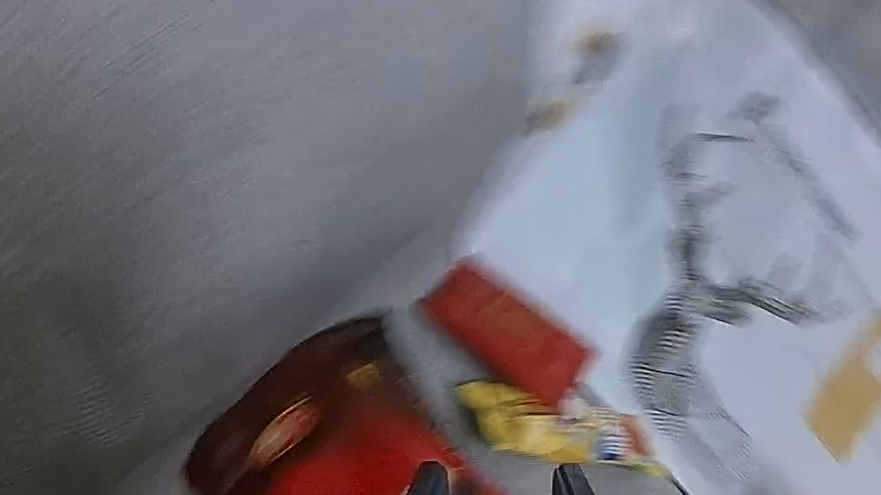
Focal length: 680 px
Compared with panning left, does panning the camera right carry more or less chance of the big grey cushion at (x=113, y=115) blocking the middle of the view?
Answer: less
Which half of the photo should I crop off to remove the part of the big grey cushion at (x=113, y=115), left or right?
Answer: left
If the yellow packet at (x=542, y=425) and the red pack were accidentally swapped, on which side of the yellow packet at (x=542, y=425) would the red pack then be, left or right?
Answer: right
